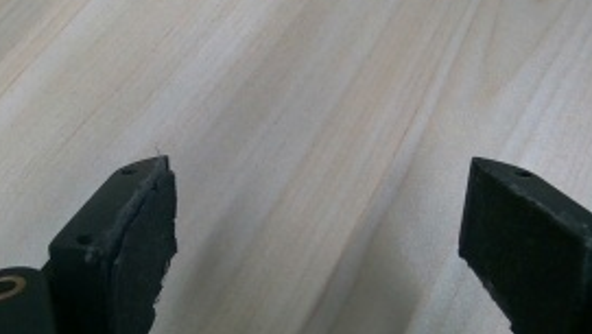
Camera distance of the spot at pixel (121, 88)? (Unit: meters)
Maybe 0.139 meters.
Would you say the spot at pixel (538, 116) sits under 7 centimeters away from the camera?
no
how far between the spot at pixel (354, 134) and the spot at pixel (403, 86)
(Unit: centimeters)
Close to 2.2 centimeters.
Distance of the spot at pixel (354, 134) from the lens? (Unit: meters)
It's 0.140 meters away.
